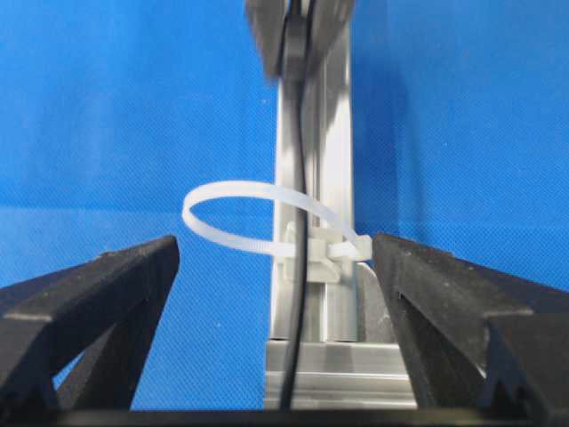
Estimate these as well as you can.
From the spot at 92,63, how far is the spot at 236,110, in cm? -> 7.9 centimetres
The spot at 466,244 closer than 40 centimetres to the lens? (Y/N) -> Y
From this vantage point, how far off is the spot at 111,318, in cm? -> 10.8 centimetres
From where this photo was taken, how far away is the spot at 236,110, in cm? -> 27.0 centimetres
